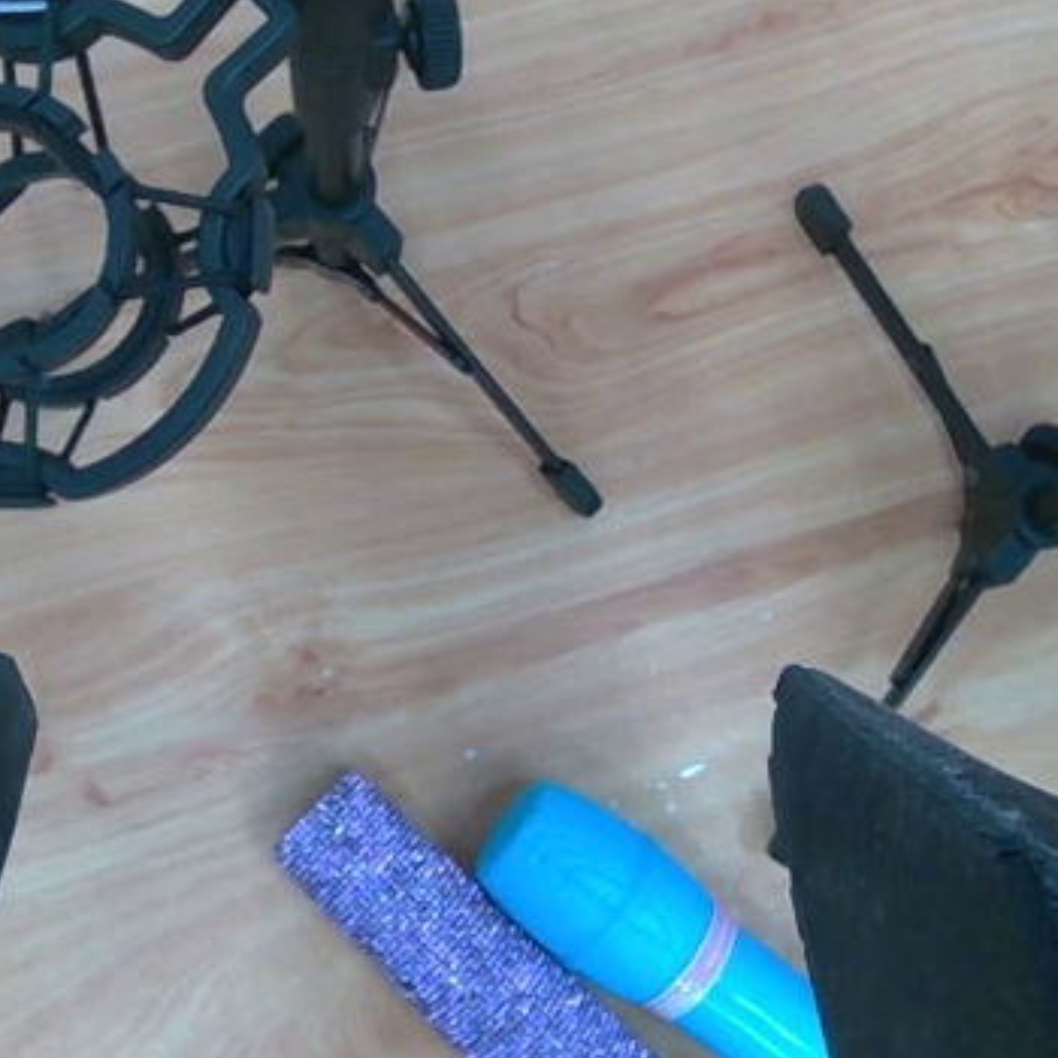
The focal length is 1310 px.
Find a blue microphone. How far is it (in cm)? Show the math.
Pixel: (581, 878)
Opposite edges: (651, 1008), (731, 917)
Span in the image = √((731 − 651)² + (1008 − 917)²) = 121 px
Real span ≈ 3.4 cm
Distance from the camera = focal length × real span / span in the image = 1310 × 3.4 / 121 = 36.8 cm
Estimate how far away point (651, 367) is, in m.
0.427
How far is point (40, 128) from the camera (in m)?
0.230
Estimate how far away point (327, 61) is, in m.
0.270
